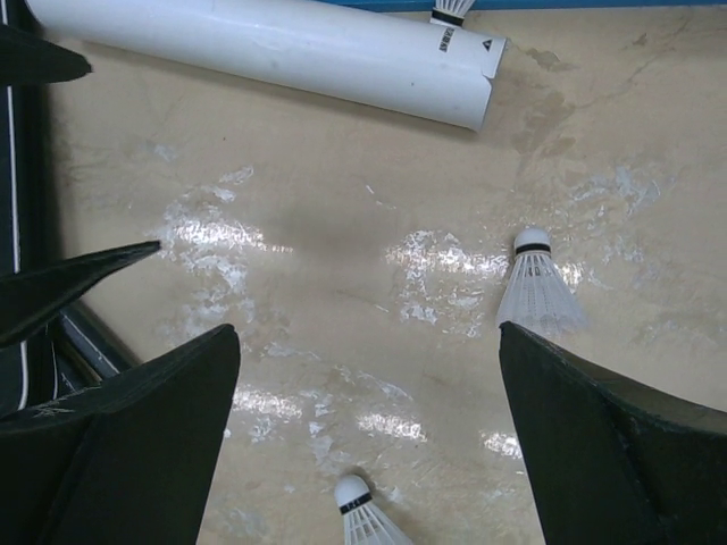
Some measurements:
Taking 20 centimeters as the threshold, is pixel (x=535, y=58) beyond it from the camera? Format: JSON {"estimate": true}
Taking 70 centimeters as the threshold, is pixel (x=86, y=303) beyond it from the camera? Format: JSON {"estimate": false}
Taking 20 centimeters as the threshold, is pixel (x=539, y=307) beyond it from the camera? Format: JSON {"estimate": true}
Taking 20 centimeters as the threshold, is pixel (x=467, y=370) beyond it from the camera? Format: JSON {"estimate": true}
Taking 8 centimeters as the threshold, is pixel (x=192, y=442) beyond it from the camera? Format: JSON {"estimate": true}
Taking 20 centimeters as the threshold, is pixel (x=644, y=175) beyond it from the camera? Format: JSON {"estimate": true}
